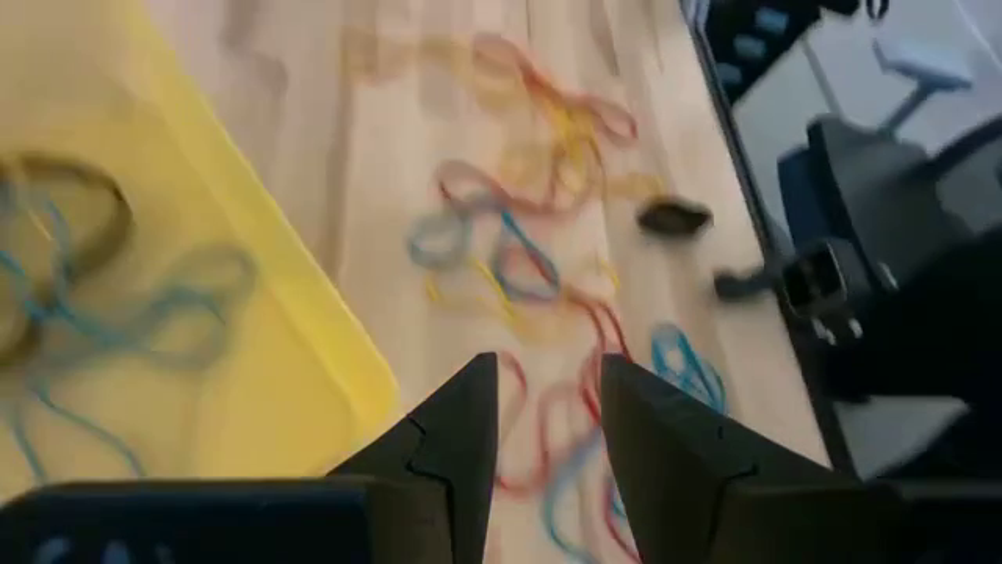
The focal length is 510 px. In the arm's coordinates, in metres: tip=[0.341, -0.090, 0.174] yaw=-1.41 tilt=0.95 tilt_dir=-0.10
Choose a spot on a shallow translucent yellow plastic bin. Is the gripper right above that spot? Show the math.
Shallow translucent yellow plastic bin: pixel (270, 415)
Where the gripper would land: (411, 498)
Gap right in the picture ≈ -0.071 m
Gap up in the picture ≈ 0.032 m
Picture right, in the arm's axes = (cos(yaw), sin(yaw)) = (cos(-1.41), sin(-1.41)) = (0.160, -0.987)
Picture up, in the arm's axes = (-sin(yaw), cos(yaw)) = (0.987, 0.160)
Move = gap right · picture right + gap up · picture up = -0.071 · (0.160, -0.987) + 0.032 · (0.987, 0.160) = (0.020, 0.075) m
Target = tip + move = (0.341, -0.090) + (0.020, 0.075) = (0.361, -0.015) m
Distance to move = √(0.020² + 0.075²) = 0.078 m
Lined up (within 0.02 m)? 0.078 ≥ 0.02, so no
